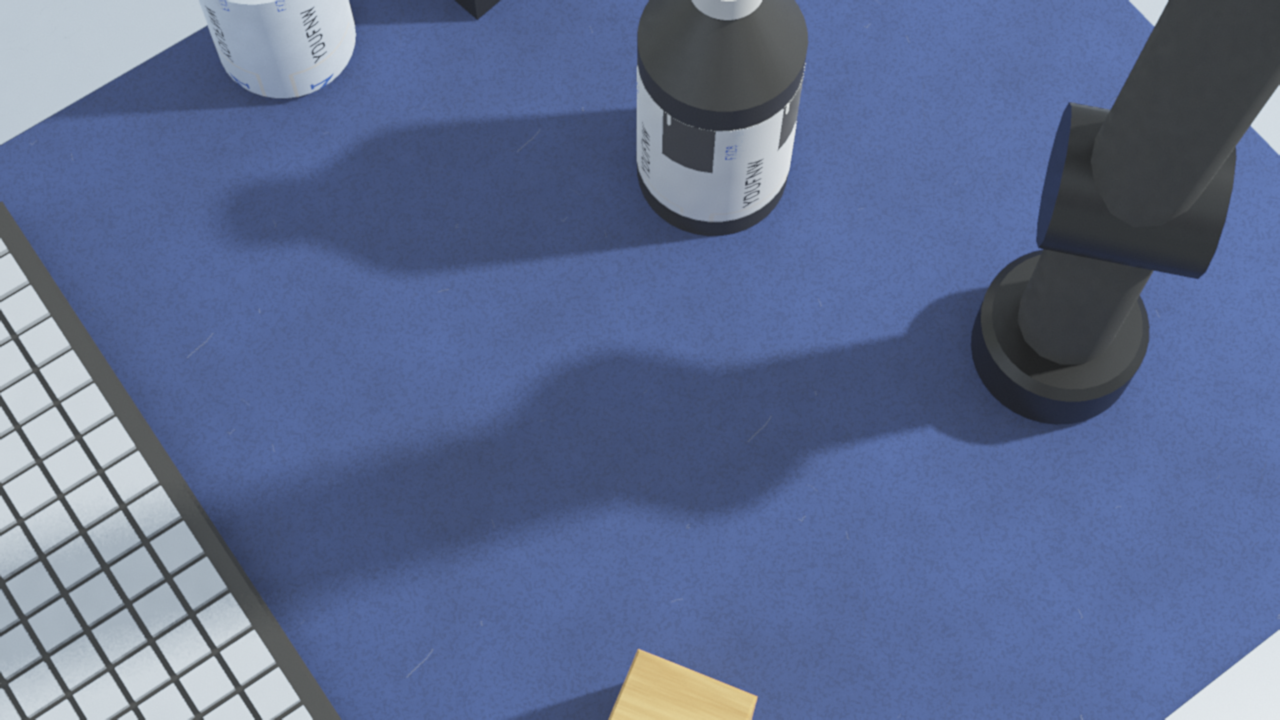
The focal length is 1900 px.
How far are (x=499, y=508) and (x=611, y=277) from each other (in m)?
0.119

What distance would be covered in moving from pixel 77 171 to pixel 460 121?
6.98 inches

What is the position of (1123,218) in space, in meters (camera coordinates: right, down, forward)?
(0.172, -0.050, 0.677)

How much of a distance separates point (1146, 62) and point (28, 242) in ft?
1.642

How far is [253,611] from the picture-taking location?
2.555 ft

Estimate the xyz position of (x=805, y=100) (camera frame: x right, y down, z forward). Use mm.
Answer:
(78, -122, 890)

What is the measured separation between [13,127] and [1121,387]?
1.425 m

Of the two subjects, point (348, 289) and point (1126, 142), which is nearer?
point (1126, 142)

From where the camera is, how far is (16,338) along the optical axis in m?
0.826

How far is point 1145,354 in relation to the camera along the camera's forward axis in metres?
0.806

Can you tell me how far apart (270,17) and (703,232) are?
0.212 m

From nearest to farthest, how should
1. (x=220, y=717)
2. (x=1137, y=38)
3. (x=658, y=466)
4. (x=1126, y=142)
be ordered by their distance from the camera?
(x=1126, y=142) → (x=220, y=717) → (x=658, y=466) → (x=1137, y=38)

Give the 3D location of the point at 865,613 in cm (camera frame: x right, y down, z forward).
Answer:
(9.4, 10.6, 79.4)

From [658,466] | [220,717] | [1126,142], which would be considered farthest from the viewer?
[658,466]

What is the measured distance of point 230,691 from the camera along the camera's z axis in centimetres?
76.4

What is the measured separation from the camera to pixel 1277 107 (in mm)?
1941

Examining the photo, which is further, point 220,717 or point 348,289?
point 348,289

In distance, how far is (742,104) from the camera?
75.9cm

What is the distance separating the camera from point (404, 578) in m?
0.799

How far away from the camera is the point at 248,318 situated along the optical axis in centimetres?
84.5

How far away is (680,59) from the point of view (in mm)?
754

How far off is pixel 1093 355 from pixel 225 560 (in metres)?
0.372
